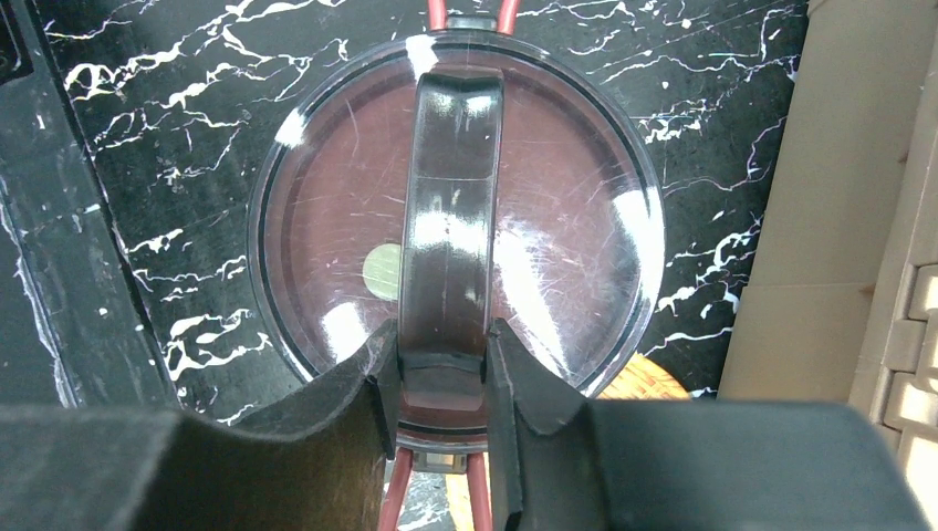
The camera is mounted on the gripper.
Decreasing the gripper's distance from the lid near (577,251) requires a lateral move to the right.
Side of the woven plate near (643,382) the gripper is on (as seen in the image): left
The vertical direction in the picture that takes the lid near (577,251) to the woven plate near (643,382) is down.
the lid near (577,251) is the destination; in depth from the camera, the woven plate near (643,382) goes closer
